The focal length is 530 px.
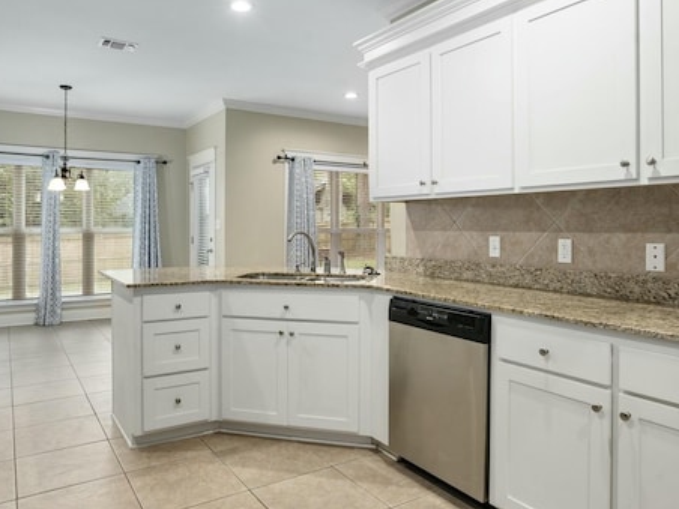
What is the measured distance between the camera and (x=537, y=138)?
2323 mm

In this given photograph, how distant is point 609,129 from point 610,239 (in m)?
0.55

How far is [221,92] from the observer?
17.7 ft

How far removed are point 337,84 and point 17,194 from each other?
4.05 metres

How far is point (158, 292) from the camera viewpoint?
2.82 meters

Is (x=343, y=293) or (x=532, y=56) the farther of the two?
(x=343, y=293)

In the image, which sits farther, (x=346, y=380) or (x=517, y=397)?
(x=346, y=380)

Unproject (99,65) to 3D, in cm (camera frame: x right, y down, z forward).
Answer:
(-210, -166, 446)

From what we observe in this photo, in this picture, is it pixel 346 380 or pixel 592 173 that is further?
pixel 346 380

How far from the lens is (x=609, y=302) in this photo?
2261mm

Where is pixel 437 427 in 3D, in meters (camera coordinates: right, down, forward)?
(0.43, 0.77, 2.40)

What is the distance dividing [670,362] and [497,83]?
1427mm

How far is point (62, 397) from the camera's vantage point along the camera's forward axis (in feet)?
12.1

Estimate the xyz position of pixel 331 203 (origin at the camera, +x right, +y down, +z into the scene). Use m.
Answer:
(-0.11, -0.65, 6.65)

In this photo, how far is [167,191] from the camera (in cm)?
685

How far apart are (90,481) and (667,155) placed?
2.80 m

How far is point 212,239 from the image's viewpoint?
6141 mm

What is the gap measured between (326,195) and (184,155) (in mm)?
2035

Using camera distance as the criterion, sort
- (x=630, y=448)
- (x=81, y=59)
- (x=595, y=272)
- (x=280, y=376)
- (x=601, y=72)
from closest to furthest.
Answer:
(x=630, y=448) < (x=601, y=72) < (x=595, y=272) < (x=280, y=376) < (x=81, y=59)

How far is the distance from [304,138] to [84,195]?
2.87 meters

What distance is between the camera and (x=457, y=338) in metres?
2.27

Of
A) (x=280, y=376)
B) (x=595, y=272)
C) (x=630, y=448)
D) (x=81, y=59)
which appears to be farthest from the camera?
(x=81, y=59)

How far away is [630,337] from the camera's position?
5.63ft
